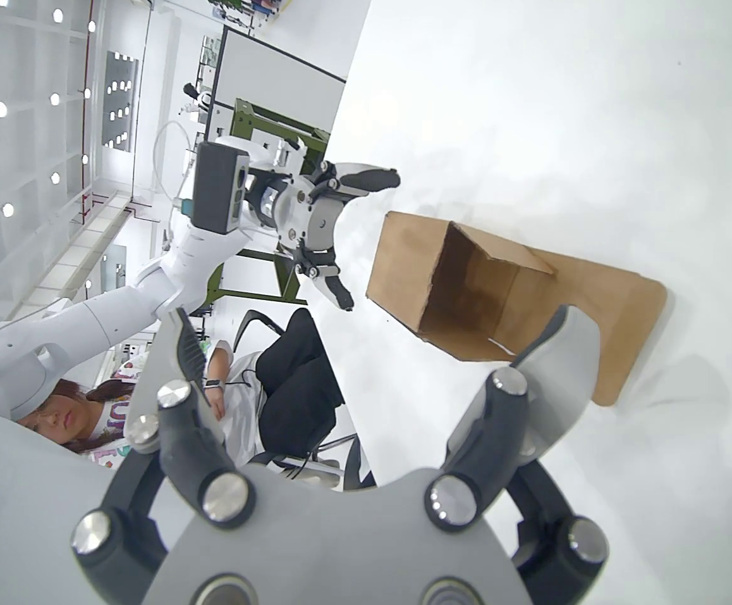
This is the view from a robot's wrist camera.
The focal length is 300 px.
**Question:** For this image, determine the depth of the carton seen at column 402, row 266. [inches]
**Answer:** Depth: 9.4 in.

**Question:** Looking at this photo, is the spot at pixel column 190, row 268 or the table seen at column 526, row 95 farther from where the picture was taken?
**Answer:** The spot at pixel column 190, row 268.

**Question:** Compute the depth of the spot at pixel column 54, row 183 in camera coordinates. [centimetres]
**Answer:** I'd say 461.7 cm.

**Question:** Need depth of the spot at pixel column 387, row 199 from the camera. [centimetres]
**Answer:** Around 40.9 cm.

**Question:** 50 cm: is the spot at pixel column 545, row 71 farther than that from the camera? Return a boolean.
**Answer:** false

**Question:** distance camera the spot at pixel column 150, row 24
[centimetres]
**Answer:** I'd estimate 422.1 cm.

